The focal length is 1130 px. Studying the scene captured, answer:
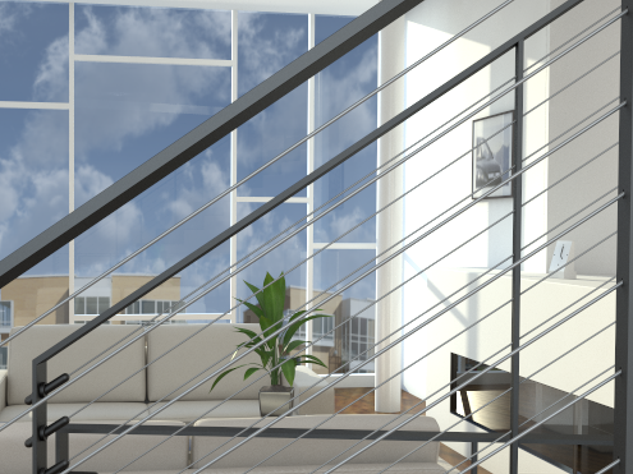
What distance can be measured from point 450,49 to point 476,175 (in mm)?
884

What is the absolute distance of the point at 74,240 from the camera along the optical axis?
277 inches

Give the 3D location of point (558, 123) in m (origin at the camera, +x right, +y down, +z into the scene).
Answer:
(1.07, -0.50, 5.02)

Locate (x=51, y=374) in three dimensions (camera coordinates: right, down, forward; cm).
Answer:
(-122, 64, 522)

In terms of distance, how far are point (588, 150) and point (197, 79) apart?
2.98m

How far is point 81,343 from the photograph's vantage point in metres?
5.31

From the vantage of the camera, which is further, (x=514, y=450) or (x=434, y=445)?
(x=434, y=445)

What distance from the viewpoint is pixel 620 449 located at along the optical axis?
84 cm

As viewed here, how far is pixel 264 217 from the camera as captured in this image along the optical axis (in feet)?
23.9

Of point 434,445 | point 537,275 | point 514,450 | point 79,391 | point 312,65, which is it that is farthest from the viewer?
point 79,391

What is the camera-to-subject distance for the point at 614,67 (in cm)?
500

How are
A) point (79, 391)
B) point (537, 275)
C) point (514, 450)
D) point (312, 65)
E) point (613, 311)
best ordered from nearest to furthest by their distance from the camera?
point (312, 65) < point (514, 450) < point (613, 311) < point (537, 275) < point (79, 391)

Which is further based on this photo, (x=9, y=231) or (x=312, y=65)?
(x=9, y=231)

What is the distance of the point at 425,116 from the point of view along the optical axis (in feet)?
22.4

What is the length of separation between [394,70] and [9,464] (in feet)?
13.4

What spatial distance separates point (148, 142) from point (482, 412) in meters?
3.11

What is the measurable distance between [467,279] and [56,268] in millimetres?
2965

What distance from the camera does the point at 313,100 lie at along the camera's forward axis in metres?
7.30

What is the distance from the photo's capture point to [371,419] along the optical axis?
284 cm

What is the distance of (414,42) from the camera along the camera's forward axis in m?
7.06

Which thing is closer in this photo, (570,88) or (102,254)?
(570,88)

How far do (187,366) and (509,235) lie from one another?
5.46 feet

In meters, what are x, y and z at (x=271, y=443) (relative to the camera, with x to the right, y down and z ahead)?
(-0.11, 0.51, 2.79)
